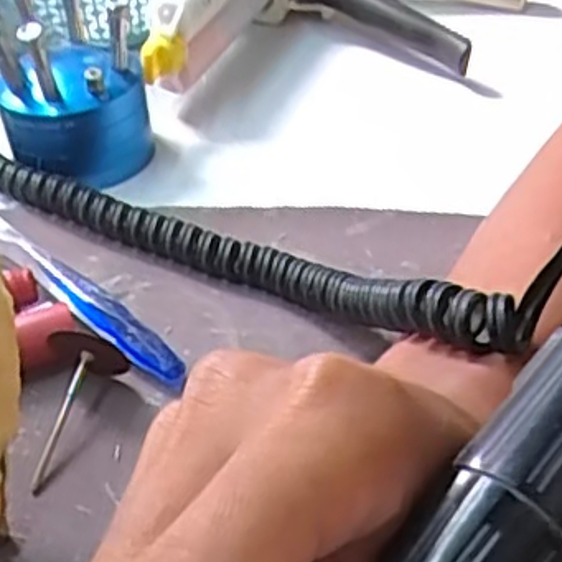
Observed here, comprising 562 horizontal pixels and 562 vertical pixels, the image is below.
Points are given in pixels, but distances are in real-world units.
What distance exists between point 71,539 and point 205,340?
82 mm

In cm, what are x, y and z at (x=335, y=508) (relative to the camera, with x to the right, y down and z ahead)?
(0.8, 3.4, 13.7)

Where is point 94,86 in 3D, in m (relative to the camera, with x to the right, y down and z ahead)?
(-0.071, -0.074, 0.358)

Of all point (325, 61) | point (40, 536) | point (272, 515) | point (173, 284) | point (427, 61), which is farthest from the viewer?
point (325, 61)

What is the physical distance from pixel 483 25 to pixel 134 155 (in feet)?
0.661

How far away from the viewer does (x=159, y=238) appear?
333mm

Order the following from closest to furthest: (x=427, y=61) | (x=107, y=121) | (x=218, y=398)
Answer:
1. (x=218, y=398)
2. (x=107, y=121)
3. (x=427, y=61)

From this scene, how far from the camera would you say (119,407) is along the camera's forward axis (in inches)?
11.17

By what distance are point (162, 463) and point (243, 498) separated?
2.7cm

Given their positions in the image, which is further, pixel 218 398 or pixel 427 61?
pixel 427 61

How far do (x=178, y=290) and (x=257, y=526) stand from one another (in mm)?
200

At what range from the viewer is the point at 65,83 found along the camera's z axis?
38.7cm

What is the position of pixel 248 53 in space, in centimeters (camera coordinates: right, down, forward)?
(-1.7, -11.6, 48.2)

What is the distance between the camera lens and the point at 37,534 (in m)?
0.248

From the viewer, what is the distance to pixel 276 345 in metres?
0.303

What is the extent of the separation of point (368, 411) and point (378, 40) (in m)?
0.335

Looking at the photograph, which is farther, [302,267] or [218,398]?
[302,267]

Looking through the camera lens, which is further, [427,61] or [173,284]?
[427,61]

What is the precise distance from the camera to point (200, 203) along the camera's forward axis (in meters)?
0.366

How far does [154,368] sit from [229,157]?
13.8cm

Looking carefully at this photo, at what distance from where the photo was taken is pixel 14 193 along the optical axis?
0.366 metres

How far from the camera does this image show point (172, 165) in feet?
1.287

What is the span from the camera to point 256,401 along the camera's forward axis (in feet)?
0.511
